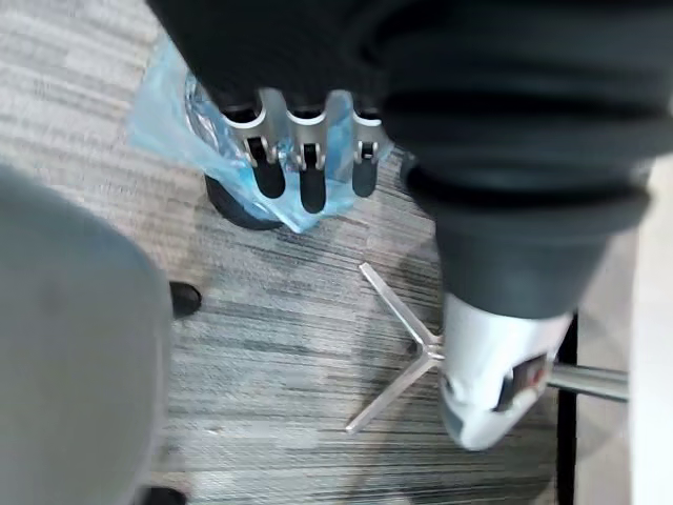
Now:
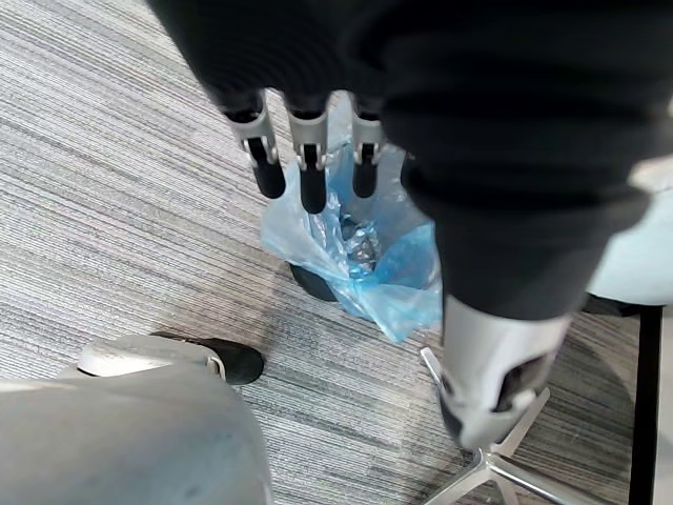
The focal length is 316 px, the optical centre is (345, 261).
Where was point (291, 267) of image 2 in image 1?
[212, 200]
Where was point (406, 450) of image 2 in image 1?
[357, 357]
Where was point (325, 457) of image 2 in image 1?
[281, 375]
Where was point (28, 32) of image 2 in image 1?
out of view
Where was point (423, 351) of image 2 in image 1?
[362, 267]
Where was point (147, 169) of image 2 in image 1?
[18, 105]
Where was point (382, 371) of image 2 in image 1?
[325, 291]
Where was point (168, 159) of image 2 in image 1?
[41, 90]
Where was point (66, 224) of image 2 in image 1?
out of view
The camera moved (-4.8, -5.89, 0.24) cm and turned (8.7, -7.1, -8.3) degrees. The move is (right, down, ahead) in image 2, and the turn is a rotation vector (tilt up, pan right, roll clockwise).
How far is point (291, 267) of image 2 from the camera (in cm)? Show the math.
In image 1: (212, 200)
Lens distortion: small
Without the rotation = (212, 200) rotated by (-8.7, 7.1, 8.3) degrees = (264, 235)
Parallax in y = 235 - 267 = -32 px
Pixels from centre = 235 - 261 = -26 px
Depth = (focal length * move down - pixels from centre * move ahead) / parallax = (316 * (-5.89) - (-26) * 0.24) / (-32) = (-1861.24 - (-6.24)) / (-32) = -1855 / (-32) = 58.0 cm
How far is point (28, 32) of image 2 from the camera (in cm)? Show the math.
In image 1: out of view, so can't triangulate
Depth ~ 52.8 cm
